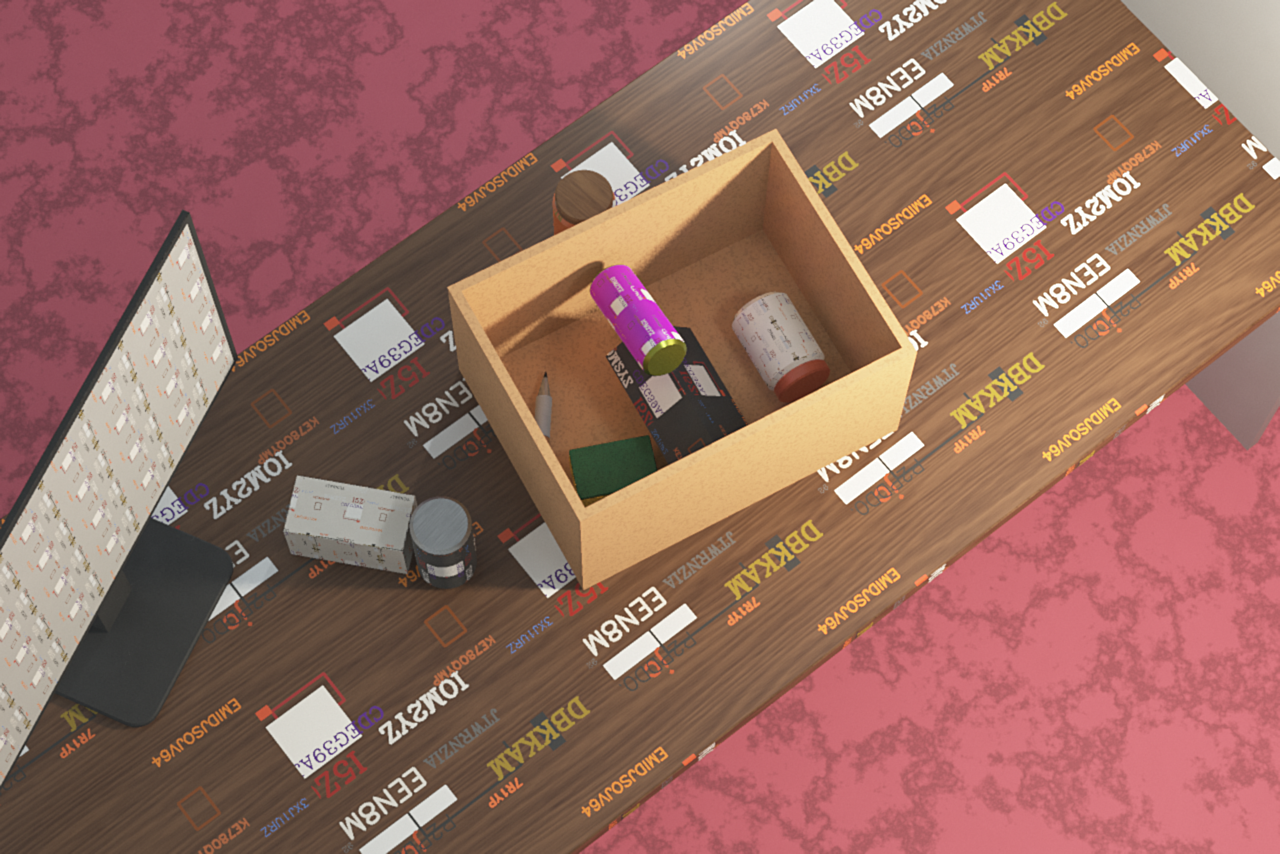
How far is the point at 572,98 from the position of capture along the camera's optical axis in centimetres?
390.6

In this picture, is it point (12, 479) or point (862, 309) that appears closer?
point (862, 309)

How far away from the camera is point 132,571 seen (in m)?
2.948

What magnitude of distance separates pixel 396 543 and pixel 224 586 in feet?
0.674

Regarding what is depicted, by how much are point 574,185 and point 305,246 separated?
0.918 meters

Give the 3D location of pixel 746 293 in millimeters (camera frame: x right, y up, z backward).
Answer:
(122, 153, -3086)

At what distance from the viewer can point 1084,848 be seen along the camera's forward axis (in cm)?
349.6

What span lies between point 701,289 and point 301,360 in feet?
1.521

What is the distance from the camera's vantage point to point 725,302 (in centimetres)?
308.1

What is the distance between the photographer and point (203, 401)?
288.4 cm

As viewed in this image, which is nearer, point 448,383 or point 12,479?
point 448,383

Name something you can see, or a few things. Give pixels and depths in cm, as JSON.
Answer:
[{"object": "box", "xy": [350, 524], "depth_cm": 290.1}, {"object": "sponge", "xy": [610, 467], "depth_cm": 296.3}]

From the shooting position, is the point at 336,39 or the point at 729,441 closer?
the point at 729,441

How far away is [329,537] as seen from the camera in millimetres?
2895

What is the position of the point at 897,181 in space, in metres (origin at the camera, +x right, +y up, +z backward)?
(0.301, 0.287, -3.144)

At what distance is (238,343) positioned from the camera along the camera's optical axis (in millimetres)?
3758

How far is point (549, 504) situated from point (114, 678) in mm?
506

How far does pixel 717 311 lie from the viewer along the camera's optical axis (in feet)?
10.095
